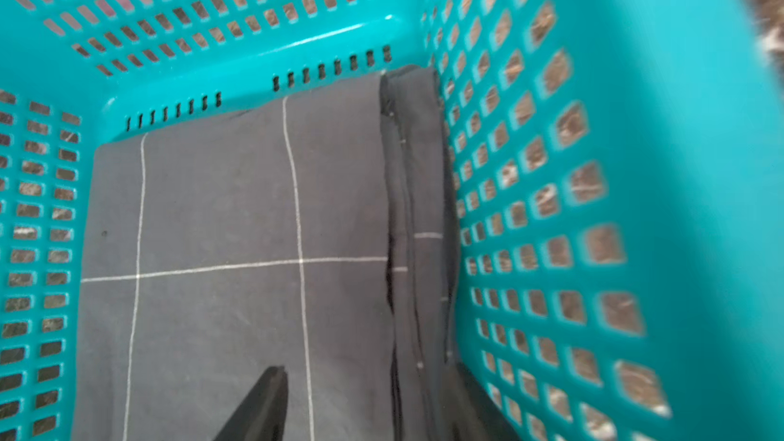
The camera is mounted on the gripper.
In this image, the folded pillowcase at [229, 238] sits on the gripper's left.
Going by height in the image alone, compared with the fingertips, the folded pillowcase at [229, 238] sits higher.
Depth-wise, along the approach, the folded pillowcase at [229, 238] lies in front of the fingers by 7.3 centimetres.
